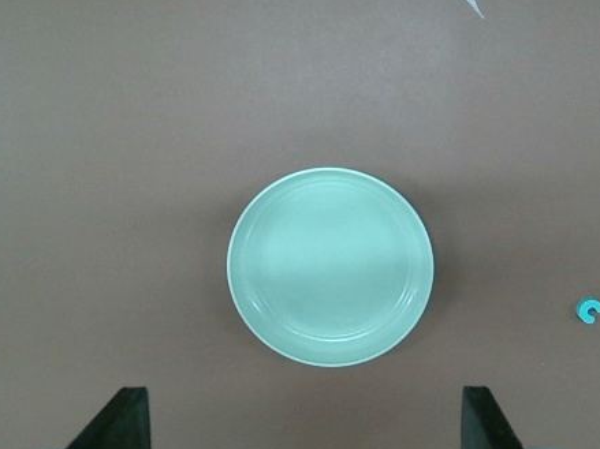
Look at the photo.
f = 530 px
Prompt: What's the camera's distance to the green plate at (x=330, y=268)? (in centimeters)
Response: ~52.9 centimeters

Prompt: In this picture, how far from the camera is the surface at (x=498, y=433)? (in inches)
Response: ~4.7 inches

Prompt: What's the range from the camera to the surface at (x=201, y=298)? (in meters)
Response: ~0.555 meters

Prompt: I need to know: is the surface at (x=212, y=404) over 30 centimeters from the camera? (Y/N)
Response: Y

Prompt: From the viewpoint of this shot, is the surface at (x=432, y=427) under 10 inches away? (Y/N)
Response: N

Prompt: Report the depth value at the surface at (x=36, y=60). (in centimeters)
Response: ~52.4 centimeters

